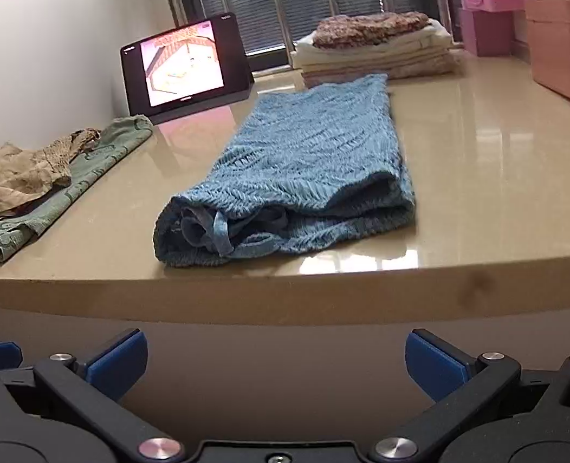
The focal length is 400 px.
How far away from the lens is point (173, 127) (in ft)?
2.247

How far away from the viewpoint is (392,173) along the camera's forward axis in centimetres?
24.1

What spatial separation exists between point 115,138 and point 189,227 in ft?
1.675

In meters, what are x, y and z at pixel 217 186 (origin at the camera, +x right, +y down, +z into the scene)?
(-0.046, -0.031, 0.272)

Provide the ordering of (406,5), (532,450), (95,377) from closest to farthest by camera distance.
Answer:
(532,450)
(95,377)
(406,5)

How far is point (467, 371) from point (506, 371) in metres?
0.012

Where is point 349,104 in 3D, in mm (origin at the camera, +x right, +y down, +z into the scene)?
(81, -160, 487)

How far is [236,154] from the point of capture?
0.390m

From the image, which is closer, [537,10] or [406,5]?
[537,10]

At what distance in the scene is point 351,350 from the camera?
24.7cm

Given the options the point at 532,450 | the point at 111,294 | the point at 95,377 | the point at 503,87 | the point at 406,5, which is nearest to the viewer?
the point at 532,450

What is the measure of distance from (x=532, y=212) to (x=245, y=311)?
19.8 centimetres

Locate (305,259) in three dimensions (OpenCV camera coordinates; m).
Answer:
(0.013, 0.017, 0.243)

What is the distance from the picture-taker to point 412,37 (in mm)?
575

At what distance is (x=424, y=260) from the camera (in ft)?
0.706

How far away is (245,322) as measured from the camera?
25.3 centimetres

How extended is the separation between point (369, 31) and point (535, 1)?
27.5 centimetres

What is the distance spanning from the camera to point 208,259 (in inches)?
10.18

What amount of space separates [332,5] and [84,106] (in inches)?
24.03

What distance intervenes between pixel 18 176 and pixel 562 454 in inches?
25.36

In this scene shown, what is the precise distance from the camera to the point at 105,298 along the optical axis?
11.16 inches

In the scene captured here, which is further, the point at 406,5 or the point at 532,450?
the point at 406,5

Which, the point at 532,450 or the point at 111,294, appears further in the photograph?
the point at 111,294
